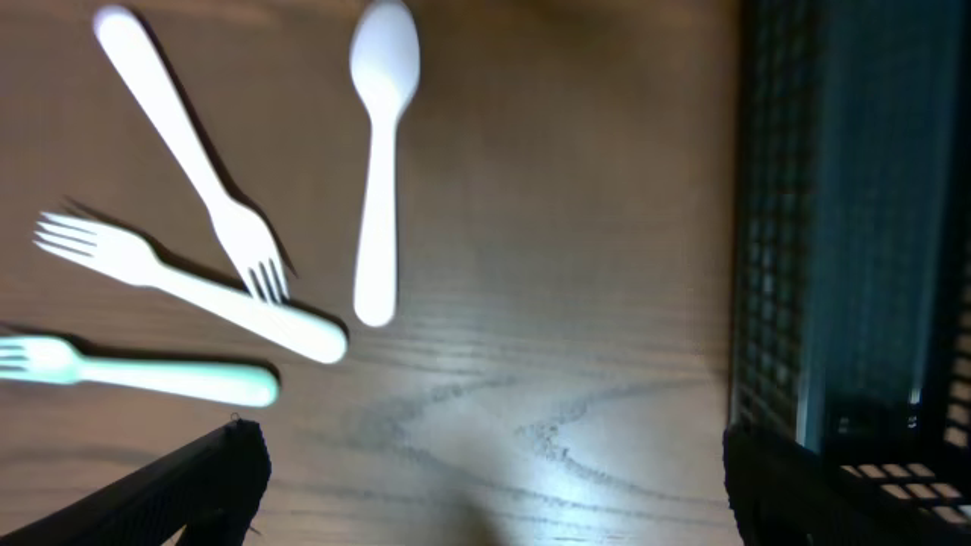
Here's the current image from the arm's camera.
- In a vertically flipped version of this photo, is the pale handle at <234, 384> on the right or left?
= left
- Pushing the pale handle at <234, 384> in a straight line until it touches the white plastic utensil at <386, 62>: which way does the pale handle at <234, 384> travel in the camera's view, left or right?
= right
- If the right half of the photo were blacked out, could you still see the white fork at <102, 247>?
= yes
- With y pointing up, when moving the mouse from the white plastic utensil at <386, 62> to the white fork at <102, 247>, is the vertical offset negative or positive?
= negative
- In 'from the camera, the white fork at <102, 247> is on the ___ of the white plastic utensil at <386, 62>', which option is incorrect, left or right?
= right
